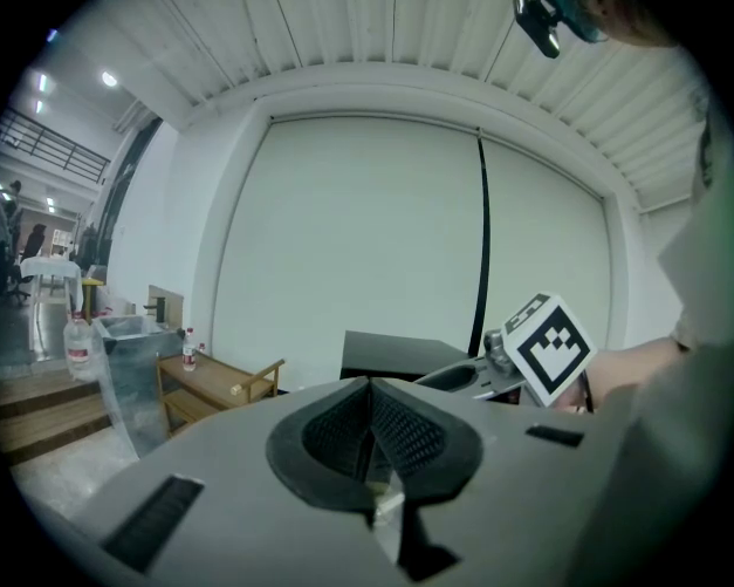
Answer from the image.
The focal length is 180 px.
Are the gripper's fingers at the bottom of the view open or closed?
The gripper looks closed, with the tips of its fingers meeting.
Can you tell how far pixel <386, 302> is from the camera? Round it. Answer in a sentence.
It's about 101 centimetres away.
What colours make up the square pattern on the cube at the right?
The pattern on the cube is black and white.
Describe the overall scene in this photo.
A wide fisheye view shows an indoor space with white walls, a ribbed pale ceiling and a large pale panel split by a dark vertical strip. A gripper with dark textured fingers fills the foreground, and a person's arm is visible at the right near a cube with a black and white marker. On the left are a small wooden table, a bin with a clear liner, plastic bottles and a more distant area with people.
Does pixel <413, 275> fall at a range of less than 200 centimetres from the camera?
Yep
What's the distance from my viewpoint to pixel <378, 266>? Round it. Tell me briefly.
Looks like 101 centimetres.
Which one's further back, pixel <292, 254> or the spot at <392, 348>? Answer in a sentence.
Pixel <292, 254> is farther.
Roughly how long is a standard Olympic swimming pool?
50 metres
